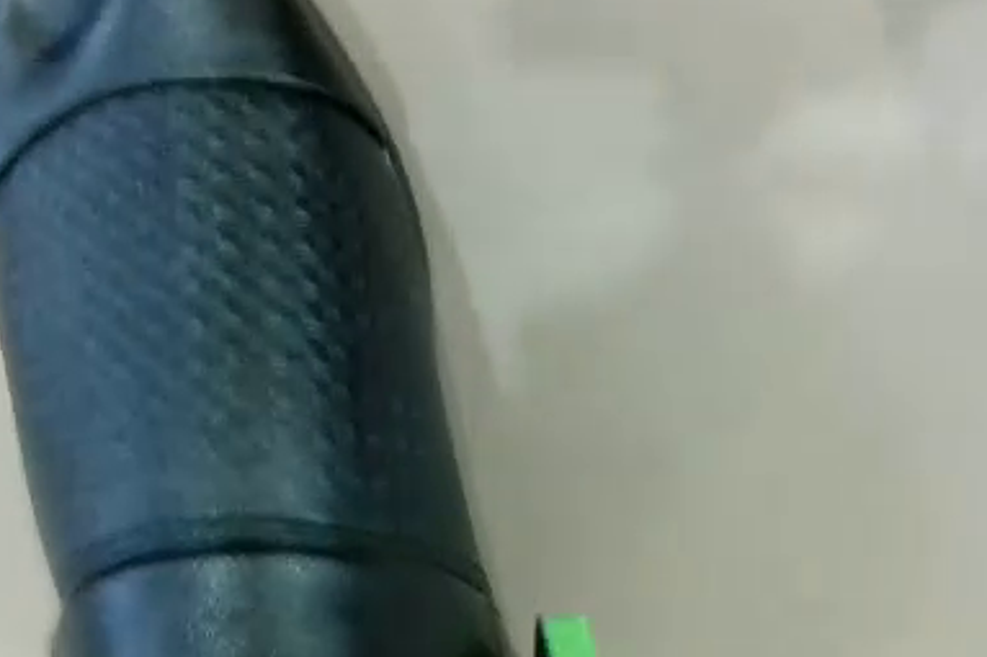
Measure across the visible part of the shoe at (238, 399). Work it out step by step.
True size ≈ 6.9 cm
Edge pixels: (22, 437), (434, 366)
Apparent size = sqrt((434 - 22)^2 + (437 - 366)^2) = 418 px
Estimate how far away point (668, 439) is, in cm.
18.2
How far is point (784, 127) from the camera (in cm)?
15.8
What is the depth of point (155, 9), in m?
0.140
